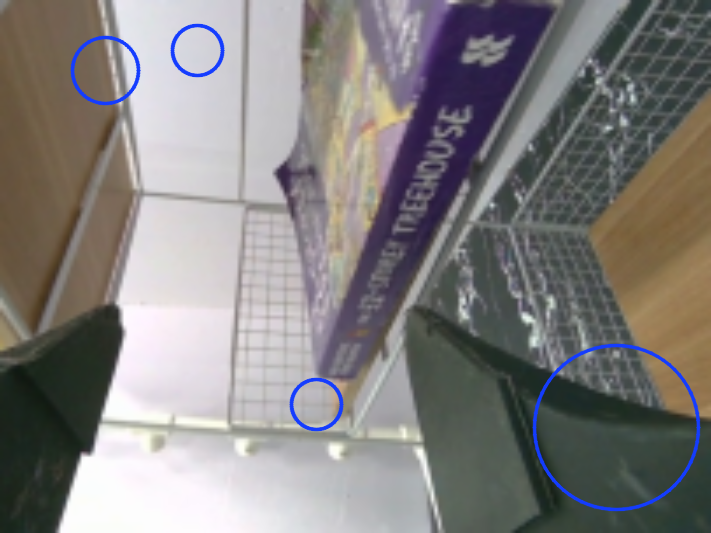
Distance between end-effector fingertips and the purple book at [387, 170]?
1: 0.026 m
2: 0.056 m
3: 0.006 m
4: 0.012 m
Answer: 2
